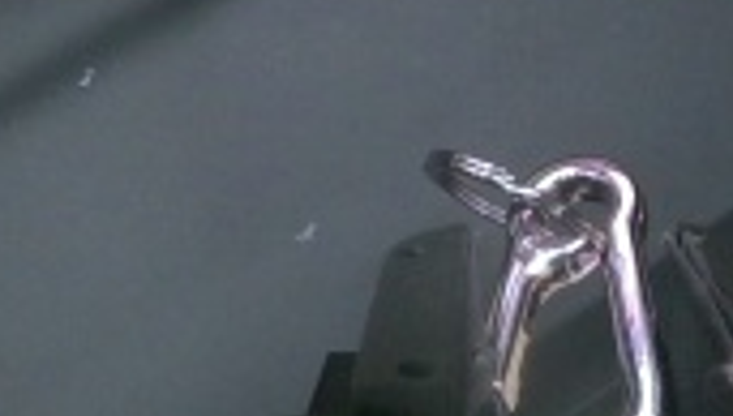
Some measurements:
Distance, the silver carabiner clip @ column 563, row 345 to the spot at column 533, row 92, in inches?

around 1.9 in

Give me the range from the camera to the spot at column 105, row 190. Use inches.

around 6.9 in

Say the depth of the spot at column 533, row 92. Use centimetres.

around 18.0 cm

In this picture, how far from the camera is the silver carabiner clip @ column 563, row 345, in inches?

around 6.7 in

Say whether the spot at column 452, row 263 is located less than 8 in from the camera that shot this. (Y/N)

Y

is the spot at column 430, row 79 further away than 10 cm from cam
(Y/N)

Y

